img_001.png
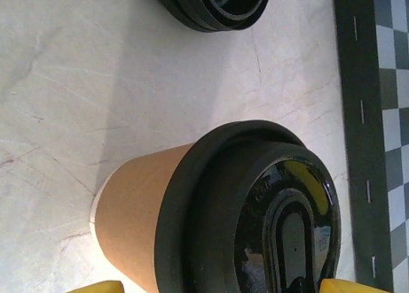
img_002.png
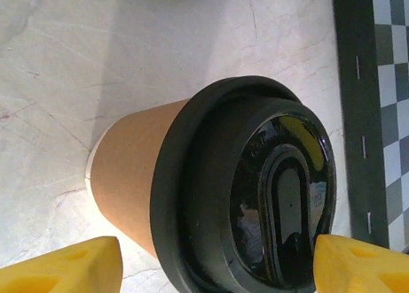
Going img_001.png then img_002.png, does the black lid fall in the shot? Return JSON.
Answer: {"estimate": "no"}
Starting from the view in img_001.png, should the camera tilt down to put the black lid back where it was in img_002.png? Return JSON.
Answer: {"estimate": "yes"}
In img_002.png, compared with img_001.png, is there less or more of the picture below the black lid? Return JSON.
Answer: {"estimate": "more"}
